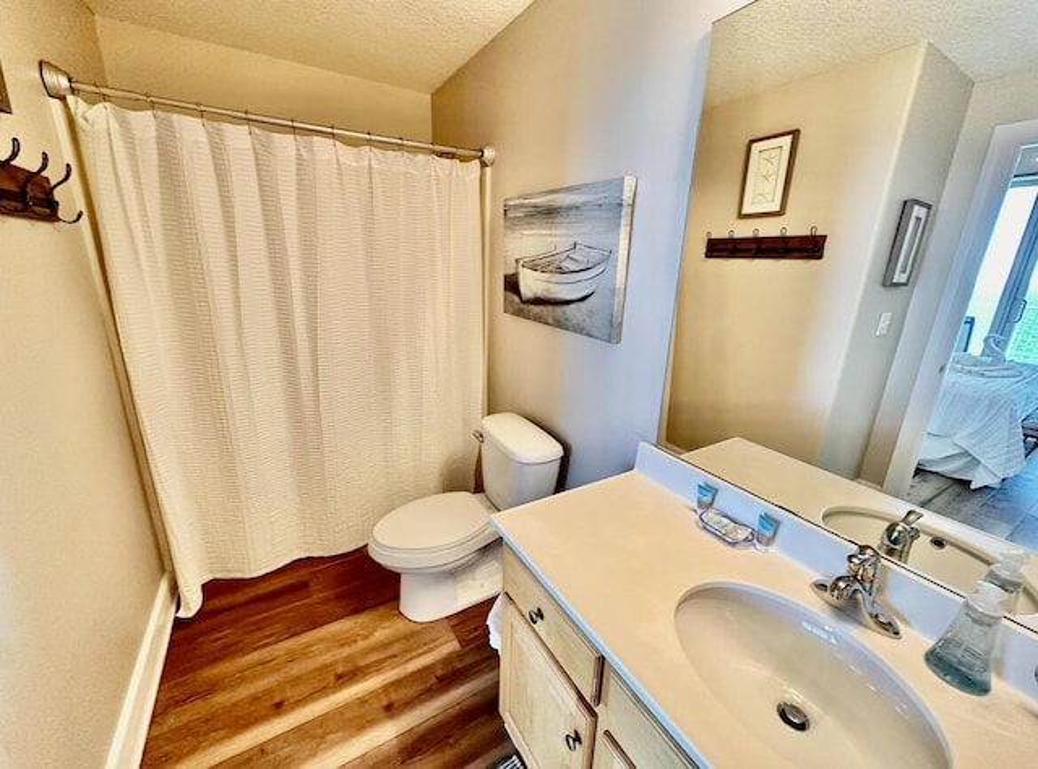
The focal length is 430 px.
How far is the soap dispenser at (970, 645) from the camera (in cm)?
63.9
